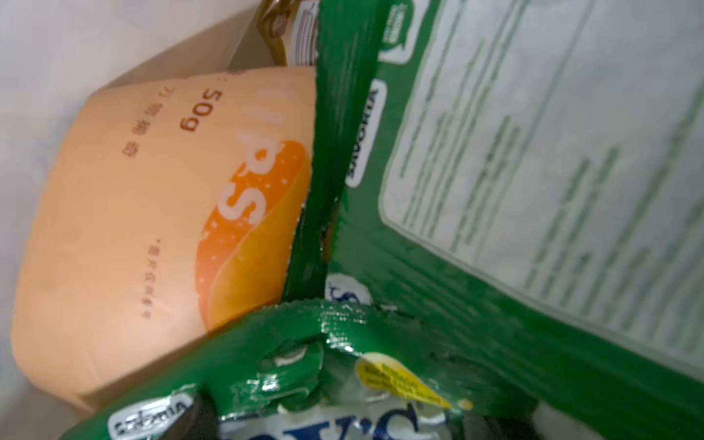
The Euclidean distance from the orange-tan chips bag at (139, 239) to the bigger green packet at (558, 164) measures 9.2 centimeters.
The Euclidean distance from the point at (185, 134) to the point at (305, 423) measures 7.3 centimeters.
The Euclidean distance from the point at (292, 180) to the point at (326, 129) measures 1.6 centimeters.
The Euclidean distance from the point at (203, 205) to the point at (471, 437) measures 8.1 centimeters.
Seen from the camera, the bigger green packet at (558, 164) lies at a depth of 5.1 centimeters.
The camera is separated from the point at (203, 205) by 8.2 centimeters.
